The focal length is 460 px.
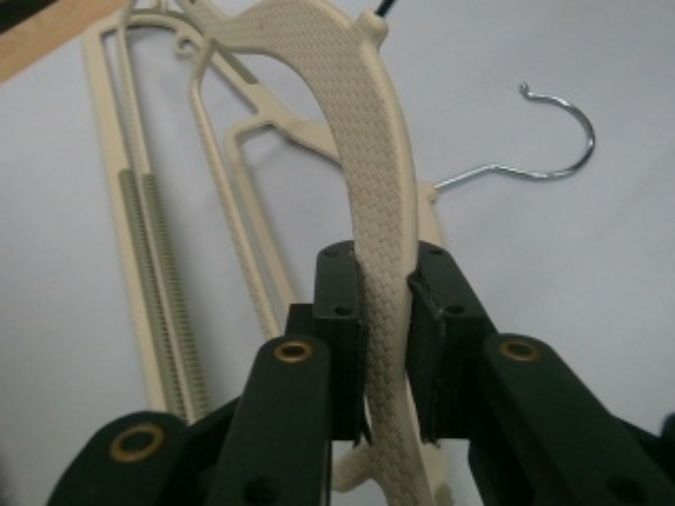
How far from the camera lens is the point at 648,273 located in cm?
16.8

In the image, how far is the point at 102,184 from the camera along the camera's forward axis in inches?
9.01

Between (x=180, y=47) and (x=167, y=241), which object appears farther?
(x=180, y=47)

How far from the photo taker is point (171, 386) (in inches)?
6.69

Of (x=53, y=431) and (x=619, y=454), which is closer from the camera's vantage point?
(x=619, y=454)

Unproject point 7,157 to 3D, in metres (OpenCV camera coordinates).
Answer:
(-0.181, -0.053, 0.248)

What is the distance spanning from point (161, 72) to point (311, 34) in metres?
0.20

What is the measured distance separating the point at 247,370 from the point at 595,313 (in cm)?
12.9

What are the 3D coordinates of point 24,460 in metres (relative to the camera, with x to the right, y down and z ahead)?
(-0.117, 0.078, 0.169)

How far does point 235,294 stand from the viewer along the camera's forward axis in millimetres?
189

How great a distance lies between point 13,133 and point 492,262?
0.872 feet

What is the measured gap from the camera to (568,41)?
22.6 centimetres

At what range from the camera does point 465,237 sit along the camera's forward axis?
7.30 inches

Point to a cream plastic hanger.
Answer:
(380, 201)

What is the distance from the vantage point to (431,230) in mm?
185

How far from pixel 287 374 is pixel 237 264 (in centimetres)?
13.7

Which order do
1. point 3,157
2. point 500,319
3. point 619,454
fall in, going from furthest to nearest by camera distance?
point 3,157 > point 500,319 > point 619,454

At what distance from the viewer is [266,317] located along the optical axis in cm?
17.6
